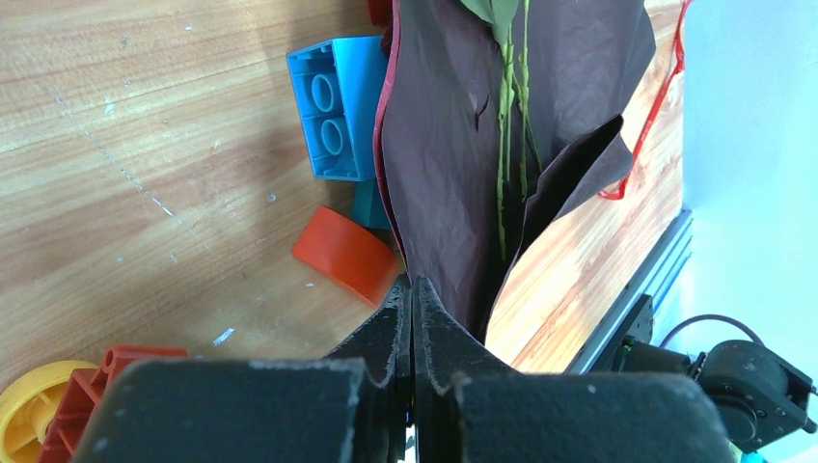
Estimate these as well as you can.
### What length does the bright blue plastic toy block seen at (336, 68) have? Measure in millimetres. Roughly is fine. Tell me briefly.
About 47 mm, I think.

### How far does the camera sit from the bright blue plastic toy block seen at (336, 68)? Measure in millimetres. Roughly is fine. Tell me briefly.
About 137 mm.

